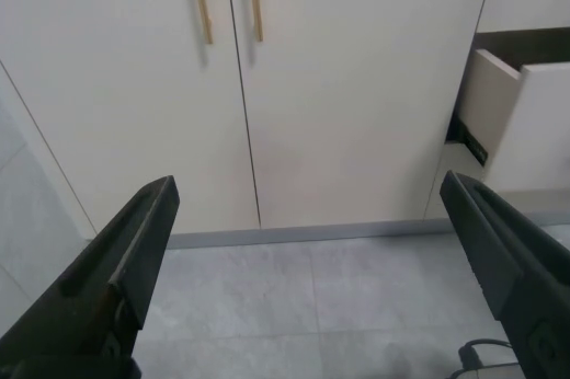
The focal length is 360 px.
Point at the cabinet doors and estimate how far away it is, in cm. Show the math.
Pixel: (253, 110)
Edges: (247, 113), (451, 113)
Apparent size = 451 − 247 = 204 px
Actual size ≈ 40.7 cm
Distance from the camera = focal length × actual size / apparent size = 360 × 40.7 / 204 = 71.8 cm
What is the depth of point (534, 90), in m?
0.529
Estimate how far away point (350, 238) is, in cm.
100.3
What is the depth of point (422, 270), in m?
0.916
